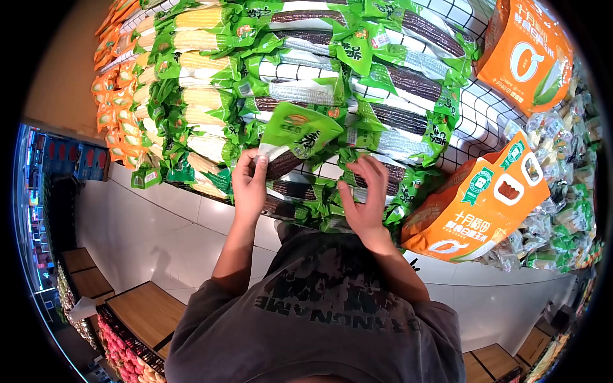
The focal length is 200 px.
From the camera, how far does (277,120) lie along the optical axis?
24.1cm

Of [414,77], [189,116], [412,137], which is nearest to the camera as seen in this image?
[414,77]

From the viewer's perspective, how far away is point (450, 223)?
1.022 ft

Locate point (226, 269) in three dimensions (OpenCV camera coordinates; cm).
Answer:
(-16.9, 15.5, 34.6)

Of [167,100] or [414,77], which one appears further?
[167,100]

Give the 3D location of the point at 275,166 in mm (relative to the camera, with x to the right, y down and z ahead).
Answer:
(-65, -47, 357)

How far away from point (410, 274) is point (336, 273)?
0.528 ft

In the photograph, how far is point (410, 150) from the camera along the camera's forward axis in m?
0.374

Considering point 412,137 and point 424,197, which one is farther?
point 424,197

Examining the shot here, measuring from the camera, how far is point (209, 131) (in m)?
0.448

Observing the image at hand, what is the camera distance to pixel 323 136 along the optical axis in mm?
248

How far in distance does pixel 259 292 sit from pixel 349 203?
208 millimetres

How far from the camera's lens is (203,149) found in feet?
1.511

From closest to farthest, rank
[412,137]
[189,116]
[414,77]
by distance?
[414,77] < [412,137] < [189,116]

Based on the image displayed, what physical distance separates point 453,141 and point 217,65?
0.594 meters

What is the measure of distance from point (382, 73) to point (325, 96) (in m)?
0.125

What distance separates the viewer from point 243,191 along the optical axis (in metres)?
0.335

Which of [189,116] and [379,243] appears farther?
[189,116]

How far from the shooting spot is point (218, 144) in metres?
0.444

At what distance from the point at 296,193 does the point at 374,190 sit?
0.892 ft

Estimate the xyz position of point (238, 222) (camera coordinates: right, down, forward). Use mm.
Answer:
(-133, 57, 342)

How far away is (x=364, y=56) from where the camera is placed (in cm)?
26.2

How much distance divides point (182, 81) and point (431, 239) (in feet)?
2.242
